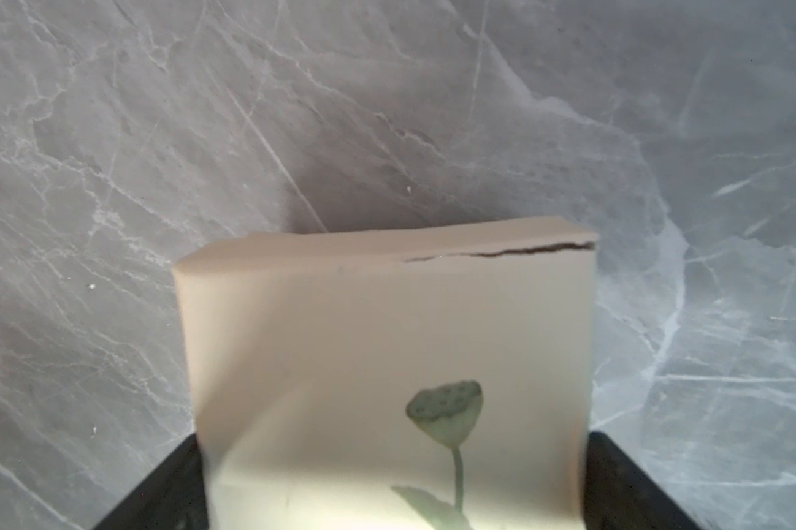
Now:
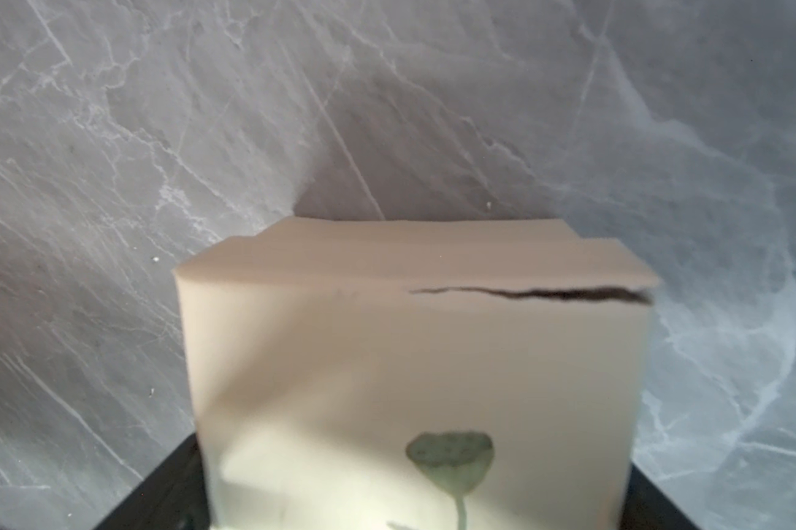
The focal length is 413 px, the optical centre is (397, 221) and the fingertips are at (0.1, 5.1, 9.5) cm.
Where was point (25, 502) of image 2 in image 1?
out of view
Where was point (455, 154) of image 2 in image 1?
[373, 147]
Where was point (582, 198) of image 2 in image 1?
[488, 173]
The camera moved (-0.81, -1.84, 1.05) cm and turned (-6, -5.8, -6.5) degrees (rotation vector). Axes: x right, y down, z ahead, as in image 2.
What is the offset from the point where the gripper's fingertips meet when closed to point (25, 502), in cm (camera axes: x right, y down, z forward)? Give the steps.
In image 1: out of view, so can't triangulate
Depth by eye ~ 18.7 cm
Right of the camera ~ -16.9 cm
Down from the camera ~ 11.9 cm
Offset = (right, down, depth) - fingertips = (-16.9, 11.9, 18.7) - (0.1, 5.1, 9.5) = (-17.0, 6.8, 9.2) cm
Between the fingers? no
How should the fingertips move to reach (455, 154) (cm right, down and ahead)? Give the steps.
In image 1: (373, 147)
Lens distortion: small
With the camera's turn undone = (373, 147) rotated by (6, 5.8, 6.5) degrees = (426, 101)
Shift in y = 101 - 154 = -53 px
Pixels from centre = 101 - 221 = -120 px
Depth = (focal length * move down - pixels from centre * move ahead) / shift = (413 * (-1.84) - (-120) * 1.05) / (-53) = (-759.92 - (-126)) / (-53) = -633.92 / (-53) = 12.0 cm
Right of the camera = (x - centre x) * depth / focal length = (455 - 397) * 12.0 / 413 = 1.7 cm
Down from the camera = (y - centre y) * depth / focal length = (154 - 221) * 12.0 / 413 = -1.9 cm
Offset = (right, down, depth) - fingertips = (1.7, -1.9, 12.0) - (0.1, 5.1, 9.5) = (1.6, -7.0, 2.5) cm
Between the fingers? no
